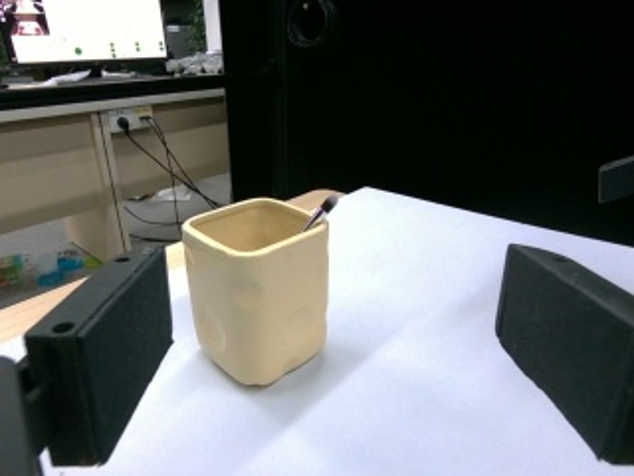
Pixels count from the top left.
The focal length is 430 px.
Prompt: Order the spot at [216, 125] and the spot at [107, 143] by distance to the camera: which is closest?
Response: The nearer one is the spot at [107, 143].

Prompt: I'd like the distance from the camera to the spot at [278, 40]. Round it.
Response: The depth is 4 feet.

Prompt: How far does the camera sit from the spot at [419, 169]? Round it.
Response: That's 4 feet.

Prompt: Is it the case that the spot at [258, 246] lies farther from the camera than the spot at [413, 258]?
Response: No

